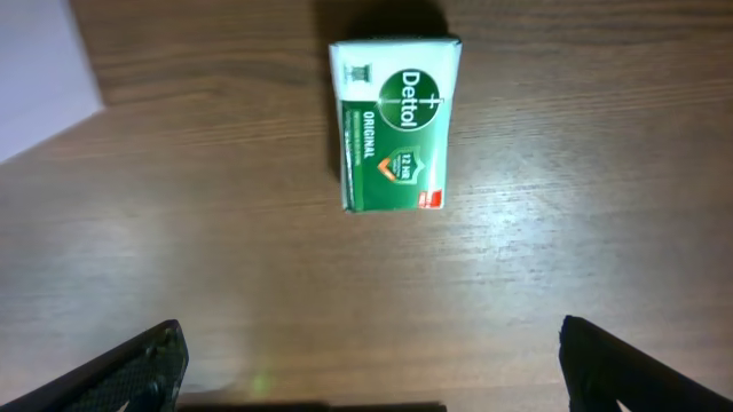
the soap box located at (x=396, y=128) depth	17.0 centimeters
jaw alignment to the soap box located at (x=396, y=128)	Right by 1.5 centimeters / up by 3.2 centimeters
